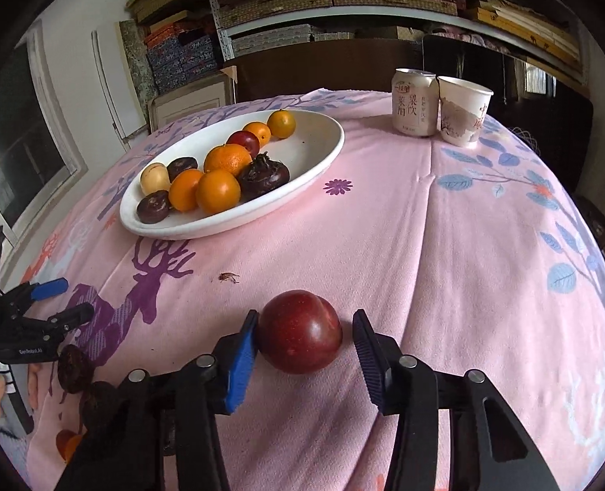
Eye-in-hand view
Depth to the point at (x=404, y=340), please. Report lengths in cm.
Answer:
about 11.1cm
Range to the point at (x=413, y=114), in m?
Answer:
about 0.250m
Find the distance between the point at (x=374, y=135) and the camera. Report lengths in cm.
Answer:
about 28.0cm
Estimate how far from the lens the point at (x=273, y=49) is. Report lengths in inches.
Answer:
about 33.1in
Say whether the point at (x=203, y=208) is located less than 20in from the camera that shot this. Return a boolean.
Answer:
true
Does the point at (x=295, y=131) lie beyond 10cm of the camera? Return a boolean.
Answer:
true
